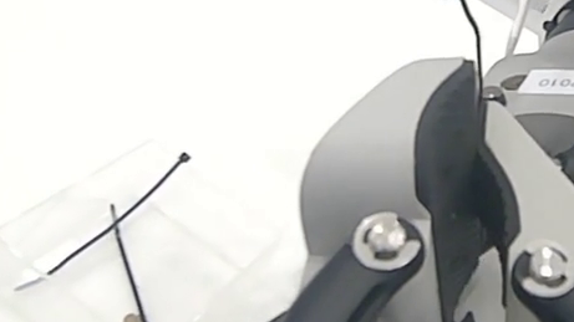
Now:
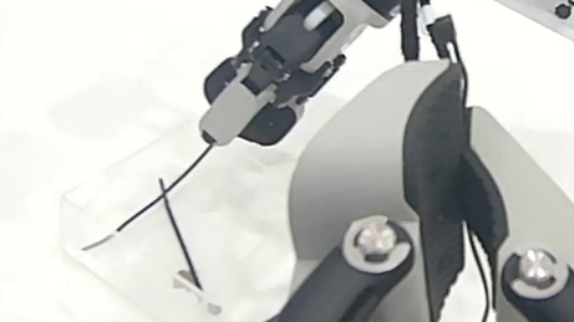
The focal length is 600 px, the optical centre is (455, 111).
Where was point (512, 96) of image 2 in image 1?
hidden
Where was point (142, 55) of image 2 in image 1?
[104, 54]
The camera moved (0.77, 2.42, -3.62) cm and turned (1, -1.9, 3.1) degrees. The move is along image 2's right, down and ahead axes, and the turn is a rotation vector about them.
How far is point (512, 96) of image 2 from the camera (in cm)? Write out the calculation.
Match in image 1: hidden, so can't triangulate
Depth by eye: about 61.9 cm
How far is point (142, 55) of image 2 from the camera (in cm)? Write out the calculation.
Match in image 1: (104, 54)
Lens distortion: too large to triangulate
Depth by eye: about 45.3 cm
